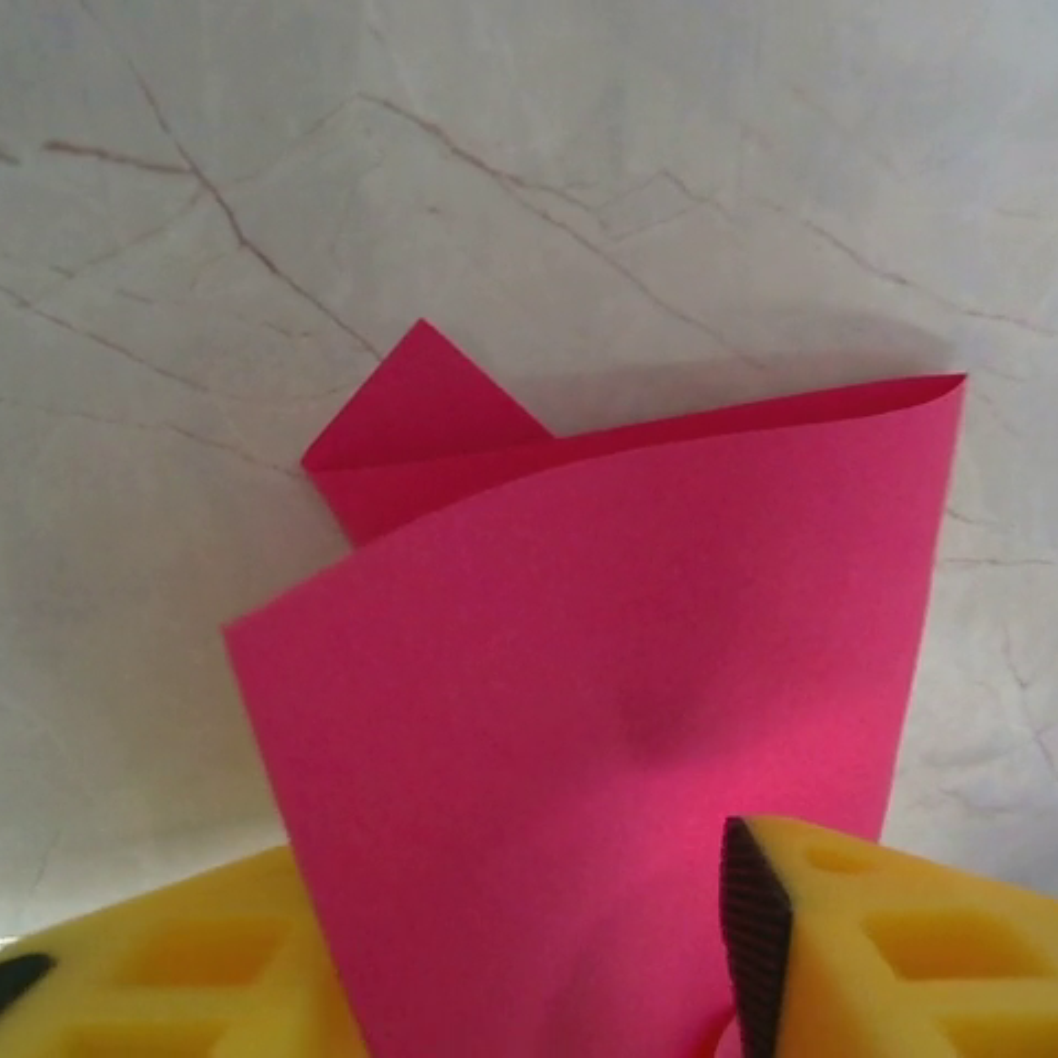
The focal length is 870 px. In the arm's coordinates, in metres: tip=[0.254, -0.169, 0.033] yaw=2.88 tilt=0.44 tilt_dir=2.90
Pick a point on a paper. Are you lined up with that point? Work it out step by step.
Paper: at (589, 649)
Spot straight below the gripper: (572, 859)
Error right in the picture: about 0.004 m
Error up in the picture: about 0.024 m
Picture right, in the arm's axes = (cos(yaw), sin(yaw)) = (cos(2.88), sin(2.88)) = (-0.966, 0.259)
Picture up, in the arm's axes = (-sin(yaw), cos(yaw)) = (-0.259, -0.966)
Move = error right * picture right + error up * picture up = 0.004 * (-0.966, 0.259) + 0.024 * (-0.259, -0.966) = (-0.010, -0.022) m
Goal = tip + move = (0.254, -0.169) + (-0.010, -0.022) = (0.244, -0.191) m
Distance to move = sqrt((-0.010)^2 + (-0.022)^2) = 0.024 m
Lined up (within 0.02 m)? 0.024 >= 0.02, so no
